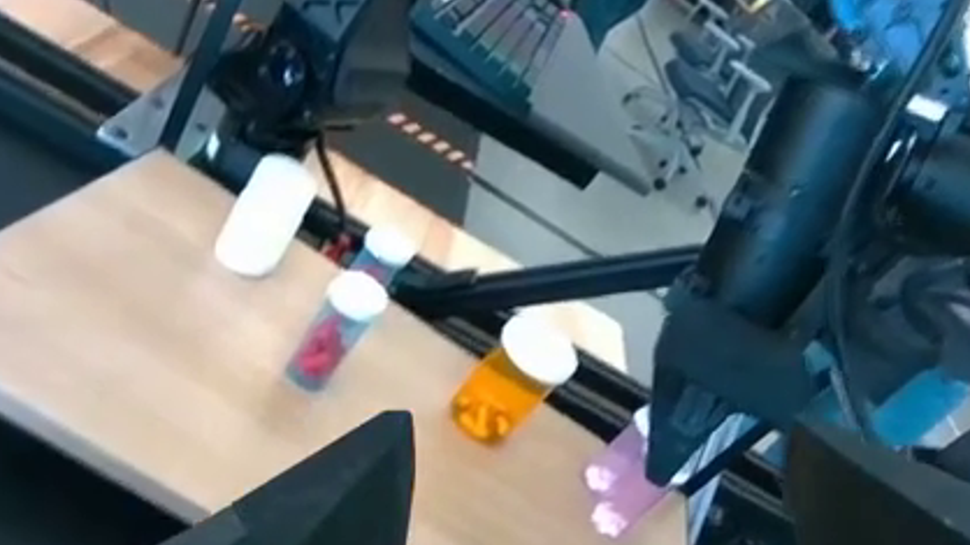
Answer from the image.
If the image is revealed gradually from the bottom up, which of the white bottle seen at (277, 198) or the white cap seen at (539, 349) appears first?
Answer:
the white cap
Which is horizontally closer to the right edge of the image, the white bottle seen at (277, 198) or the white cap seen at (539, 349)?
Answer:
the white cap
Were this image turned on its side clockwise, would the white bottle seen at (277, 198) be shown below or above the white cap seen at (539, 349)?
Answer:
above
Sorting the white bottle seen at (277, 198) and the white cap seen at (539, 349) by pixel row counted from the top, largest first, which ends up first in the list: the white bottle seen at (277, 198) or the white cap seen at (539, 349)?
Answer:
the white cap
